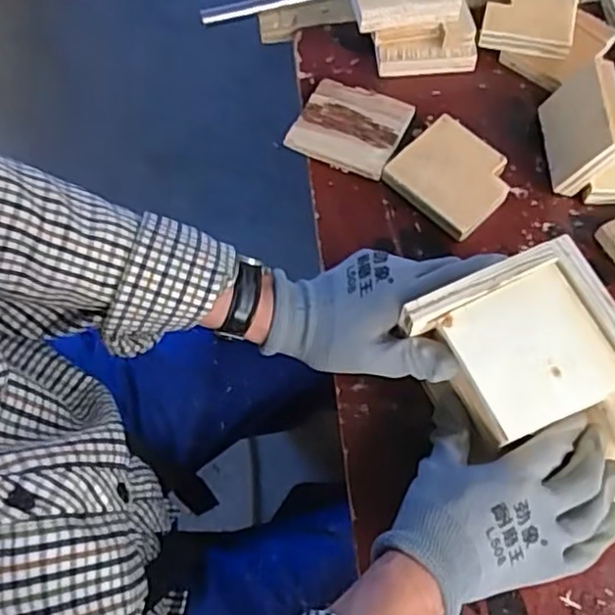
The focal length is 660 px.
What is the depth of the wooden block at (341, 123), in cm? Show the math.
Endpoints: (302, 109), (397, 147)
Actual size ≈ 9.2 cm
Size in the image = sqrt((397 - 302)^2 + (147 - 109)^2) = 102 px
Depth = focal length * actual size / size in the image = 660 * 9.2 / 102 = 59.5 cm
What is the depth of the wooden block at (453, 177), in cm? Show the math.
Endpoints: (409, 143), (494, 212)
Actual size ≈ 9.5 cm
Size in the image = sqrt((494 - 409)^2 + (212 - 143)^2) = 109 px
Depth = focal length * actual size / size in the image = 660 * 9.5 / 109 = 57.5 cm
